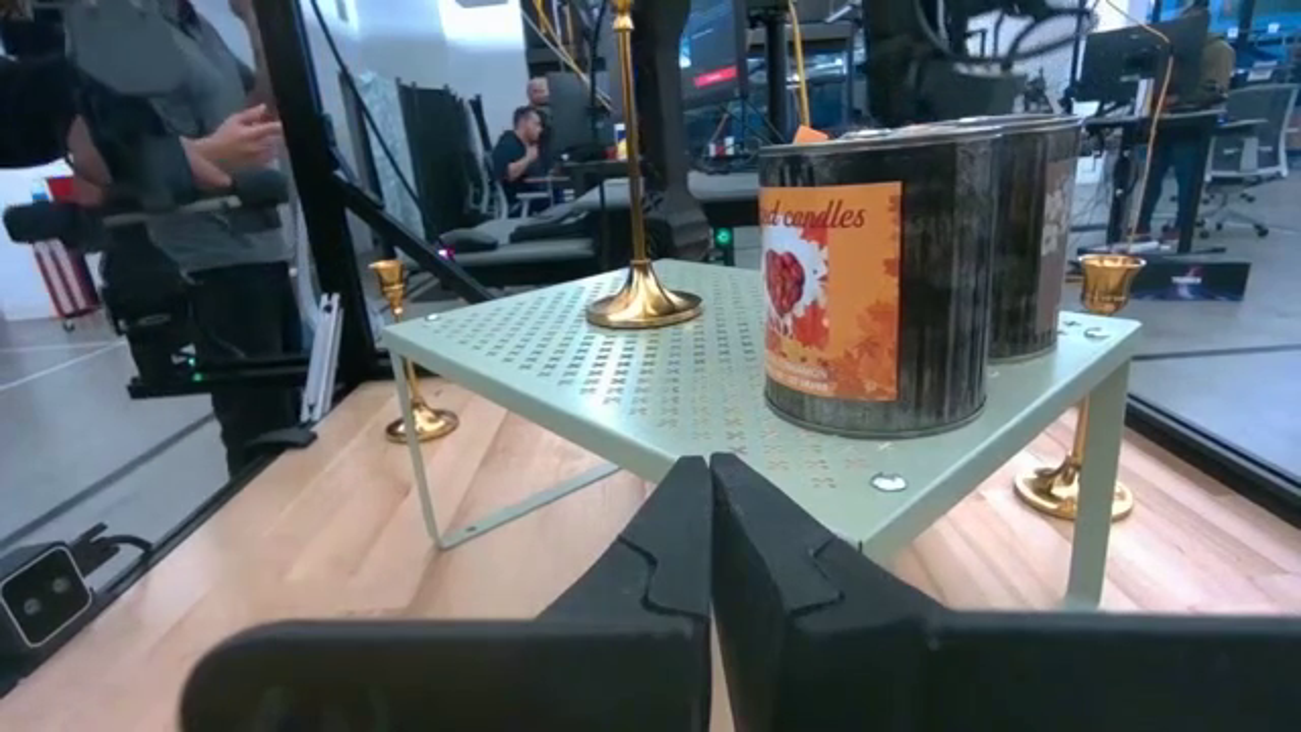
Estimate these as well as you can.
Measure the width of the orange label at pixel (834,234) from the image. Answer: 0.041 metres
